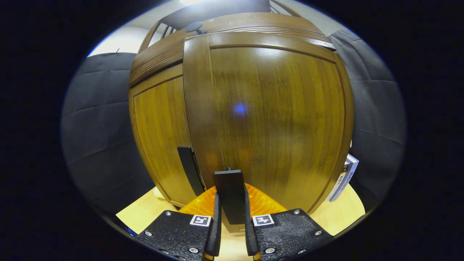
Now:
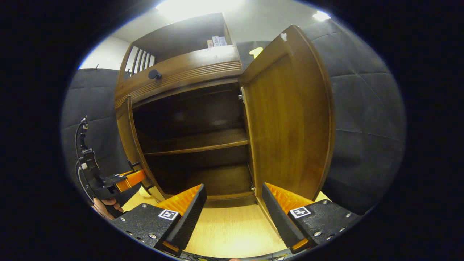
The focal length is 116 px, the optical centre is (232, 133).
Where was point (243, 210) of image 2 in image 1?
hidden
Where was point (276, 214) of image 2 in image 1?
on the gripper
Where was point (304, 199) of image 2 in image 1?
on the gripper
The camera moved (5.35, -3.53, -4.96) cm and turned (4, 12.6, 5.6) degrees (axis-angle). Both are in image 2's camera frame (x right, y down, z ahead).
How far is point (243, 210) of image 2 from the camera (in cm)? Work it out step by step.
Match in image 1: hidden, so can't triangulate
Depth by eye ≈ 41.8 cm
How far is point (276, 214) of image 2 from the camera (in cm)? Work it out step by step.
Match in image 1: it moves with the camera, so can't triangulate
Depth by eye ≈ 7.4 cm
